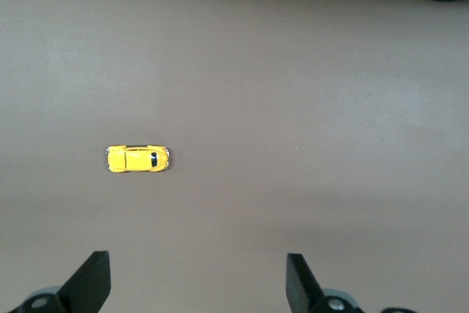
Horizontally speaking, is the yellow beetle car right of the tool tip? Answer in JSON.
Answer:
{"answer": false}
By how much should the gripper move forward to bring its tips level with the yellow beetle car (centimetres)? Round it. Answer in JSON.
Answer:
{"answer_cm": 36}
